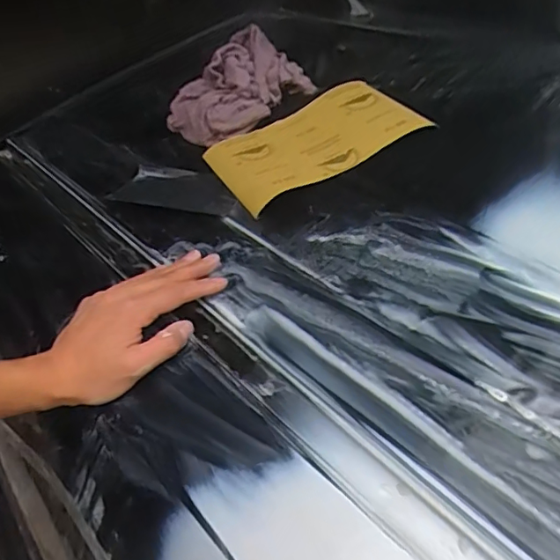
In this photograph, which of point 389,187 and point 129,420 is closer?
point 129,420

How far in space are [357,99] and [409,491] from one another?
442 mm

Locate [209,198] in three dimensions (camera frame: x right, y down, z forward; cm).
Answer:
(-7.4, -8.5, 55.4)

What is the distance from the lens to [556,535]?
29.2 cm

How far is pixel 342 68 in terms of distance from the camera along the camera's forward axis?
71.8cm

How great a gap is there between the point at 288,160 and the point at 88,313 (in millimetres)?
266

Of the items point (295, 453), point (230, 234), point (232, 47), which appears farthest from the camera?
point (232, 47)

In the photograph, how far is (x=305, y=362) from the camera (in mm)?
406

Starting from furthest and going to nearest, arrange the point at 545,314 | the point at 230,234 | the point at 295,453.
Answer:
the point at 230,234
the point at 545,314
the point at 295,453

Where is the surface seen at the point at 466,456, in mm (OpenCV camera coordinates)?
(115, 109, 328)

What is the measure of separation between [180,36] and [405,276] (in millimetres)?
706

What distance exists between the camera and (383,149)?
0.555 meters

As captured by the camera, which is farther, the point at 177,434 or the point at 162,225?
the point at 162,225

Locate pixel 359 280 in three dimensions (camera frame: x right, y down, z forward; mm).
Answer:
(67, 0, 448)

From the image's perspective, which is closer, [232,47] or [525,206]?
[525,206]

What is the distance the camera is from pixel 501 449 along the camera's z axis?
32.5cm

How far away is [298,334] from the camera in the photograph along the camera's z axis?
415 mm

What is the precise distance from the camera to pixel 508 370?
0.363 meters

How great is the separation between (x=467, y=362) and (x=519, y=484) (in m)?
0.089

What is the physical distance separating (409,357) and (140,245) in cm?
31.7

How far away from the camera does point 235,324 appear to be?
0.449 metres

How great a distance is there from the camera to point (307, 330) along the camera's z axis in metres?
0.415

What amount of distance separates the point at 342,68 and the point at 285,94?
10.3cm
